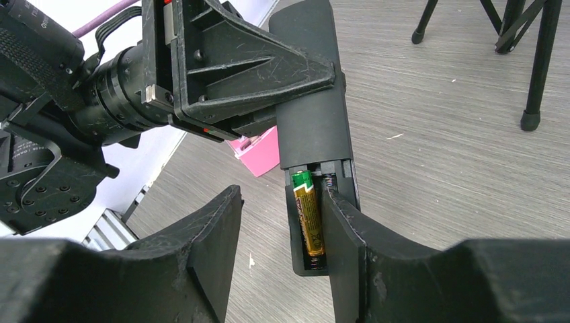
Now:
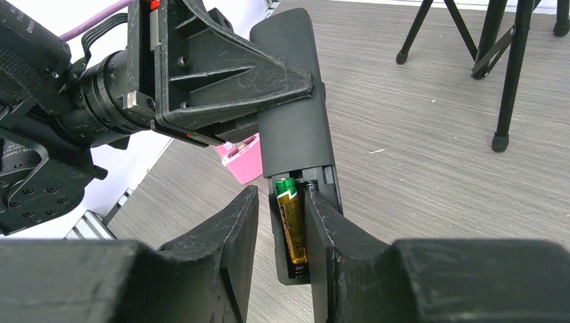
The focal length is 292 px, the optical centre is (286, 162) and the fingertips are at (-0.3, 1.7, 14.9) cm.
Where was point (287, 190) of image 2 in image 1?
[303, 182]
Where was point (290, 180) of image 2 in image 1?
[306, 172]
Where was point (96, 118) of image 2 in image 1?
[110, 114]
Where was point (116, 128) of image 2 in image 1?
[130, 125]
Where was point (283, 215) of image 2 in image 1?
[300, 208]
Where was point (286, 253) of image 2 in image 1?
[302, 245]
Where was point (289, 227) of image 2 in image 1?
[305, 219]
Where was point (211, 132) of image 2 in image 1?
[228, 127]
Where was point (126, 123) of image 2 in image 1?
[140, 119]
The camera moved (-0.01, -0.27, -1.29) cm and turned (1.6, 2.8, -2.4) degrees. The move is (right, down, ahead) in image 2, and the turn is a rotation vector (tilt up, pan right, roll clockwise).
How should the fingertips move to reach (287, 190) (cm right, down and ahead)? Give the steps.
In image 1: (303, 182)
Lens distortion: small
Corrected for the turn = (303, 182) rotated by (-1.6, -2.8, 2.4) degrees = (288, 191)
Shift in x = 288 - 287 = 1 px, too small to triangulate
Depth ~ 14.9 cm
Right of the camera = (x - centre x) * depth / focal length = (287 - 286) * 14.9 / 292 = 0.1 cm
Down from the camera = (y - centre y) * depth / focal length = (190 - 162) * 14.9 / 292 = 1.4 cm
Offset = (right, down, depth) - fingertips = (0.1, 1.4, 14.9) - (-0.3, 1.7, 14.9) = (0.4, -0.3, 0.0) cm
Between the fingers? yes
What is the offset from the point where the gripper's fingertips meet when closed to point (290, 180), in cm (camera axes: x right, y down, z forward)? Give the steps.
In image 1: (306, 172)
Lens distortion: small
Corrected for the turn = (306, 172) rotated by (-1.6, -2.8, 2.4) degrees = (291, 181)
Shift in x = 291 - 290 = 1 px, too small to triangulate
Depth ~ 15.0 cm
Right of the camera = (x - centre x) * depth / focal length = (290 - 286) * 15.0 / 292 = 0.2 cm
Down from the camera = (y - centre y) * depth / focal length = (180 - 162) * 15.0 / 292 = 0.9 cm
Offset = (right, down, depth) - fingertips = (0.2, 0.9, 15.0) - (-0.3, 1.7, 14.9) = (0.5, -0.8, 0.1) cm
Between the fingers? maybe
